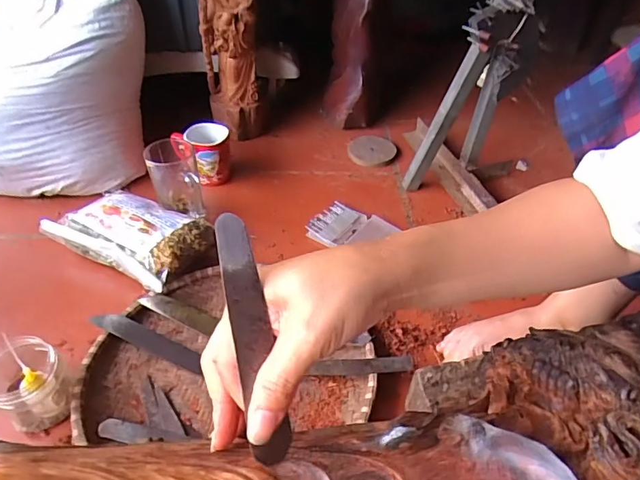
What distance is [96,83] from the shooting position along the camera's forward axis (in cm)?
80.7

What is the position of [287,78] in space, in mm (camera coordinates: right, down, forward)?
(-71, -358, 1039)

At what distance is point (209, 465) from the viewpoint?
0.811 feet

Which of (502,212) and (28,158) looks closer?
(502,212)

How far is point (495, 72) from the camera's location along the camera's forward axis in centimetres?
71.4

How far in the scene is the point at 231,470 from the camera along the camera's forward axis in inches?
9.65

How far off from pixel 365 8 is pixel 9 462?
2.935 ft

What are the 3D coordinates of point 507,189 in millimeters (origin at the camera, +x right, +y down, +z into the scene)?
(357, -96, 873)

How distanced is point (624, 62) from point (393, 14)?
78.8 cm

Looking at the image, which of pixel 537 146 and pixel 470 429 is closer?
pixel 470 429

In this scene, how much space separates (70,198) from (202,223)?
0.299 m

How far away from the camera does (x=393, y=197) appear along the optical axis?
2.780 ft

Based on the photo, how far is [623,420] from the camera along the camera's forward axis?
10.07 inches

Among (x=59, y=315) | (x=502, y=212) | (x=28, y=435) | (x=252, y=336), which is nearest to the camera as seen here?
(x=252, y=336)

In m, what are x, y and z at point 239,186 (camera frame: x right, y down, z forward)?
(-0.149, -0.099, 0.872)

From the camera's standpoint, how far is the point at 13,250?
2.435ft

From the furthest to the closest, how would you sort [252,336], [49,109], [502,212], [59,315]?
[49,109] > [59,315] > [502,212] > [252,336]

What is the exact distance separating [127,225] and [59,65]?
1.032 feet

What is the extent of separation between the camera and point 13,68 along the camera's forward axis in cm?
77.5

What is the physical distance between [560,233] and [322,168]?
2.141 ft

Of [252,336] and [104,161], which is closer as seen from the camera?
[252,336]

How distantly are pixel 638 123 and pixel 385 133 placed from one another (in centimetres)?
63.1

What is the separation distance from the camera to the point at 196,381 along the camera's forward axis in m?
0.574
